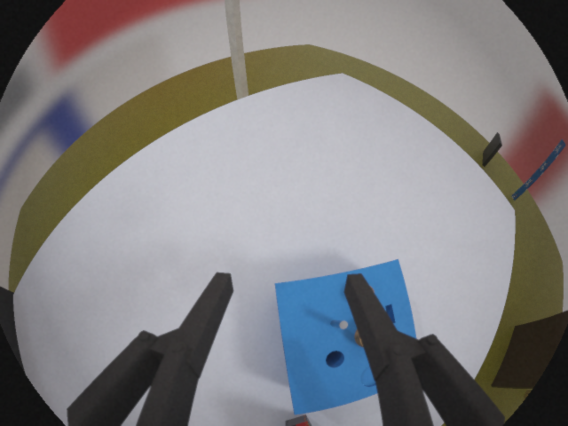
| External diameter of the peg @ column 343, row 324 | 6 millimeters |
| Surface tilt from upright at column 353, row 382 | 90° |
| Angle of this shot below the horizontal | 60° |
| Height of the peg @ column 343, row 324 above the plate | 25 millimeters |
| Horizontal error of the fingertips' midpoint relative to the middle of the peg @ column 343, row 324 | 43 millimeters |
